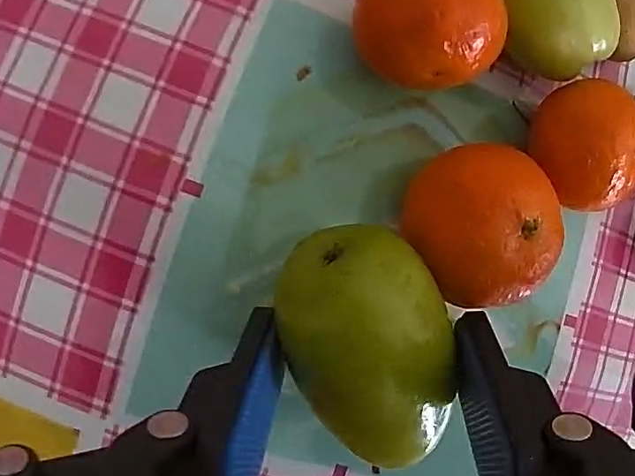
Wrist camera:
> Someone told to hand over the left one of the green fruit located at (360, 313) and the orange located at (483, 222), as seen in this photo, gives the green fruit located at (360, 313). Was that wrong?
No.
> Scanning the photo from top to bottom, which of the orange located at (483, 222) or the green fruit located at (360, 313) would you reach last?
The green fruit.
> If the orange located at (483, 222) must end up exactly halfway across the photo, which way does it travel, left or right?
Left.
